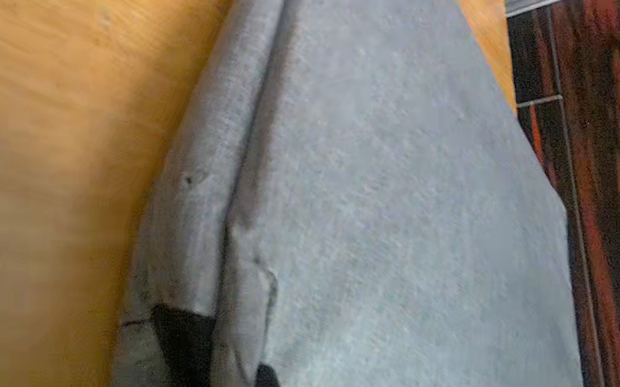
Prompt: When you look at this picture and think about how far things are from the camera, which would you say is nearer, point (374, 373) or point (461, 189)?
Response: Point (374, 373).

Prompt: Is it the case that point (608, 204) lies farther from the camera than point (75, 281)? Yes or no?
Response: Yes.

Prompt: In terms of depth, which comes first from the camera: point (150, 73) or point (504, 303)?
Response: Point (150, 73).

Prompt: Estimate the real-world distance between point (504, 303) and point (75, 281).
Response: 207 mm.

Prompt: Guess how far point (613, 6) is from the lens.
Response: 523 mm.

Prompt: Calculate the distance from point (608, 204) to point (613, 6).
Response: 202 mm.

